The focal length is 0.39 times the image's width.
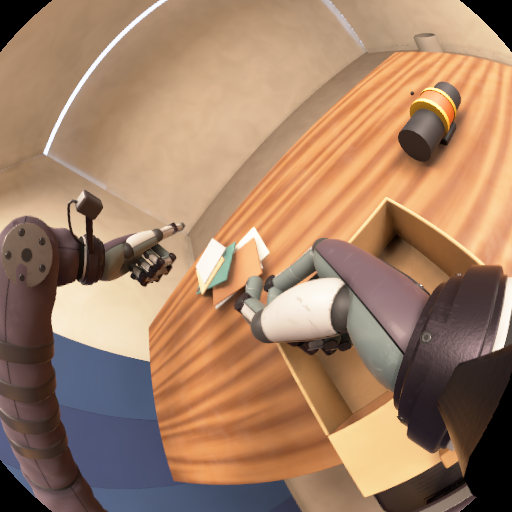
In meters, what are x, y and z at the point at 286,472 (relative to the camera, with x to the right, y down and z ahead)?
(0.040, 0.284, 0.143)

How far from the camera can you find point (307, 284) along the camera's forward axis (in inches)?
3.58

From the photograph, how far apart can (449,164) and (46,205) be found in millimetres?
2373

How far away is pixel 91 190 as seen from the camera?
1.75 meters

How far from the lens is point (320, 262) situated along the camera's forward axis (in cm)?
10.6

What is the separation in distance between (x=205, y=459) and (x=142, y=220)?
2.58 metres

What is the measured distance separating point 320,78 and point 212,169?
7.763 feet

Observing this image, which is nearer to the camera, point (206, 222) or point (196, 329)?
point (196, 329)

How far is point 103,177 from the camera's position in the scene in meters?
1.99

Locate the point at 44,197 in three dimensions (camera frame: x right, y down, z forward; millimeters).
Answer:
(-2017, -558, 1032)

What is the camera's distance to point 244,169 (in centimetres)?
256.2

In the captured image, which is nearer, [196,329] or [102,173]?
[196,329]

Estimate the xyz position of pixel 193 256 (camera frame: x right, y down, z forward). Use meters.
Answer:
(-0.812, 0.007, 2.476)

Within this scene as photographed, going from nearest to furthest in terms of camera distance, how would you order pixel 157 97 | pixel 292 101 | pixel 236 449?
pixel 236 449, pixel 157 97, pixel 292 101

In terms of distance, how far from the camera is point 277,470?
0.495ft

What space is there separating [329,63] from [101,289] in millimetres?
4234

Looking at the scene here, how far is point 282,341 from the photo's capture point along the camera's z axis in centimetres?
10.2

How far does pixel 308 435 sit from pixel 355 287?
22.3 cm

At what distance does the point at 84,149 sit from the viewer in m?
1.64

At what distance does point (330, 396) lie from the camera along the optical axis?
152mm

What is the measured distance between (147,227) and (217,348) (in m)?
2.34

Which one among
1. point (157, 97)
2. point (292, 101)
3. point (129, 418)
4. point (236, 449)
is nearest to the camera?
point (236, 449)

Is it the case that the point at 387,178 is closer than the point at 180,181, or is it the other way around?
the point at 387,178
